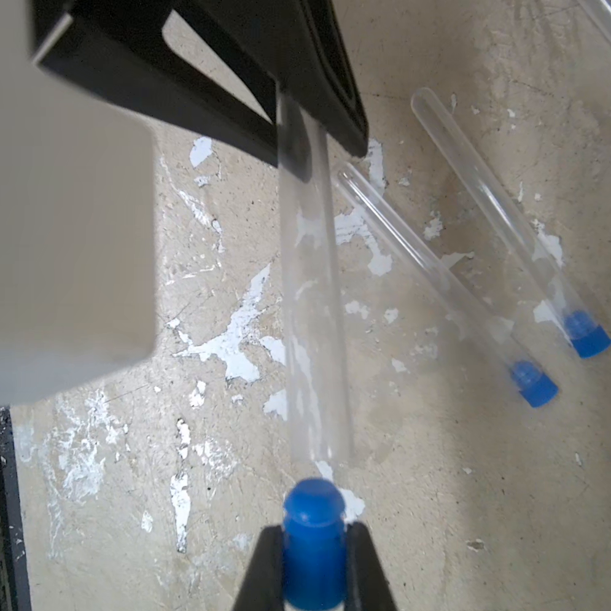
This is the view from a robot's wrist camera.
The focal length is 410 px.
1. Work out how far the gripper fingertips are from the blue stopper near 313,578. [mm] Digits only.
12
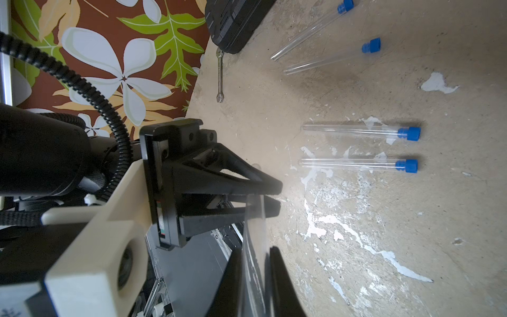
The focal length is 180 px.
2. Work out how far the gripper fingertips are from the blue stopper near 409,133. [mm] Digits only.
239
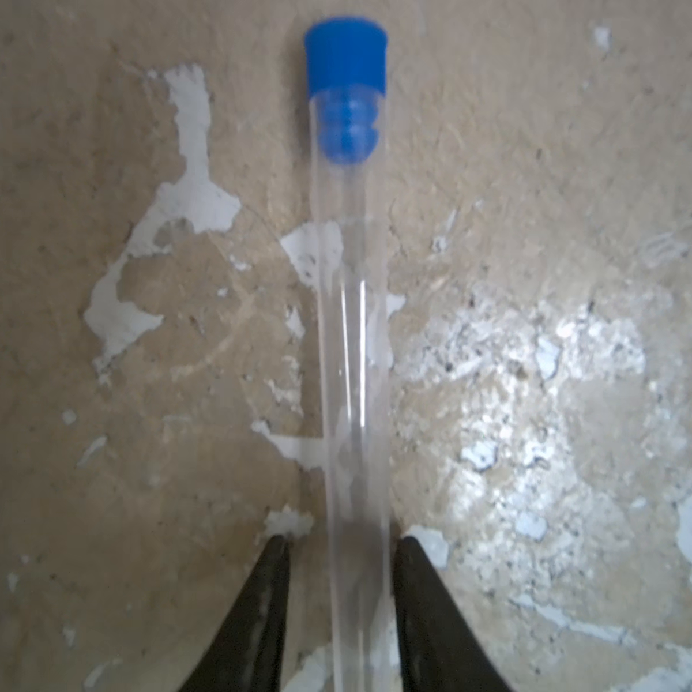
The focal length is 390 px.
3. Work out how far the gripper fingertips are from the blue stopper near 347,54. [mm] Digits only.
103
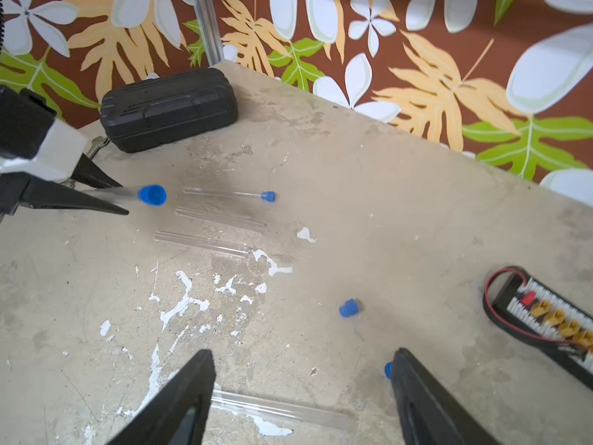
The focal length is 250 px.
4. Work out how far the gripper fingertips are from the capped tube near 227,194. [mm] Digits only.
364
